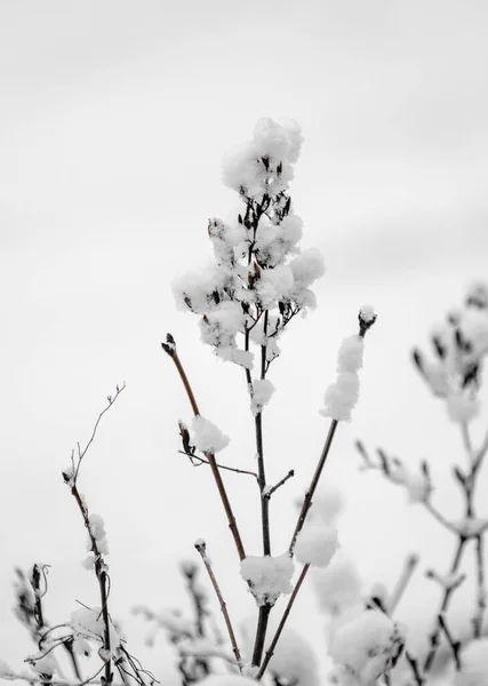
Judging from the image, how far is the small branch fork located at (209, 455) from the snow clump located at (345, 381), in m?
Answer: 0.094 m
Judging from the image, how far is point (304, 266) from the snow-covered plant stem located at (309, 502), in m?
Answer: 0.146 m
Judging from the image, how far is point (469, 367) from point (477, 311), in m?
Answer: 0.037 m
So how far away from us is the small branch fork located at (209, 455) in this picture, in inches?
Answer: 18.2 in
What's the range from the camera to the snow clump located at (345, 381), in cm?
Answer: 48.2 cm
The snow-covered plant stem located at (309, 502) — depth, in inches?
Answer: 17.4 in
